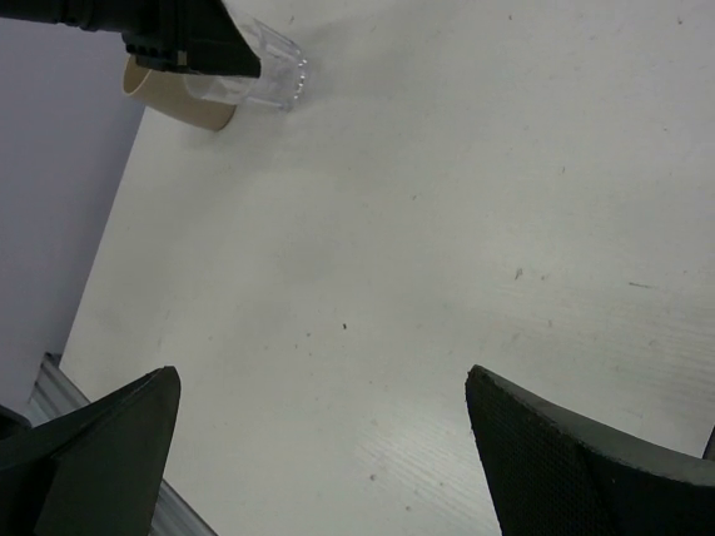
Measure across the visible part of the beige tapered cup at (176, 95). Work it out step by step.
Physical size ≈ 11.8 cm
Endpoints: (124, 71), (228, 120)
Size in the image = √((228 − 124)² + (120 − 71)²) = 115 px
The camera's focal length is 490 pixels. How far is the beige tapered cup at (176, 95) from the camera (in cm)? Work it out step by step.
Depth = focal length × physical size ÷ size in the image = 490 × 11.8 ÷ 115 = 50.3 cm
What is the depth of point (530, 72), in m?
0.315
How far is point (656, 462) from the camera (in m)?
0.074
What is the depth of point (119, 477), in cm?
10.6
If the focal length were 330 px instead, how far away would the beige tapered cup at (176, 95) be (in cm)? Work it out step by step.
Depth = focal length × physical size ÷ size in the image = 330 × 11.8 ÷ 115 = 33.9 cm
